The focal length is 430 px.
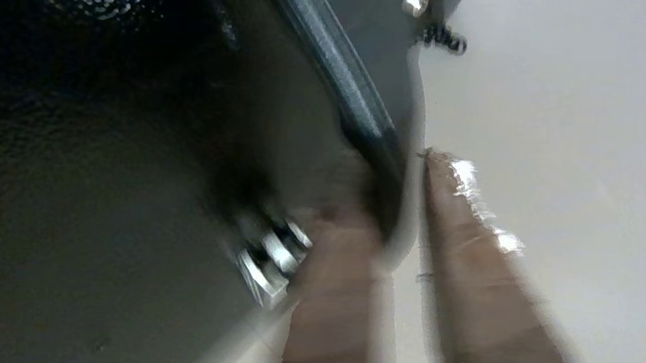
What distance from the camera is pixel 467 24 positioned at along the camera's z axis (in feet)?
1.423

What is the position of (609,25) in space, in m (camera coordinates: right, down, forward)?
(0.269, -0.147, 0.381)

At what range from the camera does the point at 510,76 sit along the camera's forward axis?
1.353ft

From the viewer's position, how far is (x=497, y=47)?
418 millimetres

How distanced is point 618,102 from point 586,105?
27 mm

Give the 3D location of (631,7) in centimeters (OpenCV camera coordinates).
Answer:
(28.7, -16.3, 37.6)

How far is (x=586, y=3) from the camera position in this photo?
391 millimetres

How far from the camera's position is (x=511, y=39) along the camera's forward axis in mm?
413

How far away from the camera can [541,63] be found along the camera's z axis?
0.398 meters

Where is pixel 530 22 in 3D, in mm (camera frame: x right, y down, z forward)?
(204, -157, 408)

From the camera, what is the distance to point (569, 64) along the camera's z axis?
389 millimetres

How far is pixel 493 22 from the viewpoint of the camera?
42.2cm

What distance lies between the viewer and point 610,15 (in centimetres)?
38.2
